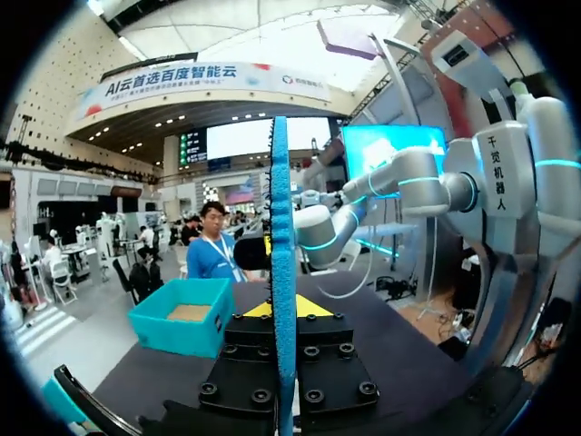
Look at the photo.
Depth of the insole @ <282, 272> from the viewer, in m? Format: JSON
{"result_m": 0.060}
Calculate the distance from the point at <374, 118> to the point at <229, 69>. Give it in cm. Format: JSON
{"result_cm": 443.6}
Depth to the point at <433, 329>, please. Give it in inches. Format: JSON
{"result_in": 46.9}
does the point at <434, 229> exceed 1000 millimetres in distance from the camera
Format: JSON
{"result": true}
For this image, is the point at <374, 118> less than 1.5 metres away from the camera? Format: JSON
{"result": false}
